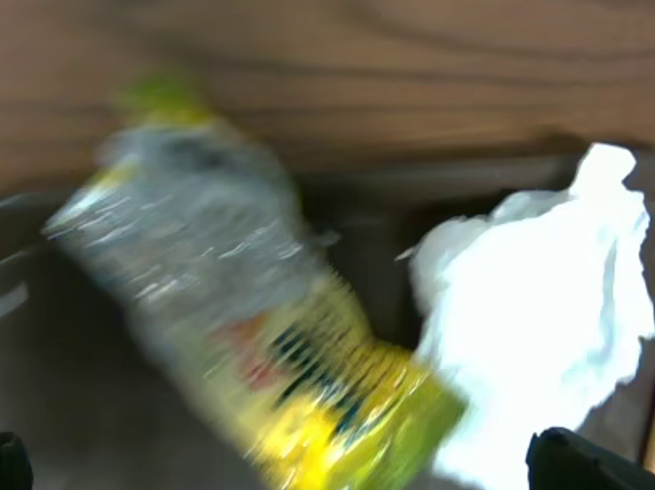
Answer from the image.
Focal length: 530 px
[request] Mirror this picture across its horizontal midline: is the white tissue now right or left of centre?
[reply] right
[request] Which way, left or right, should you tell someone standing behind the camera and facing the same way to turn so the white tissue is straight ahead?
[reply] right
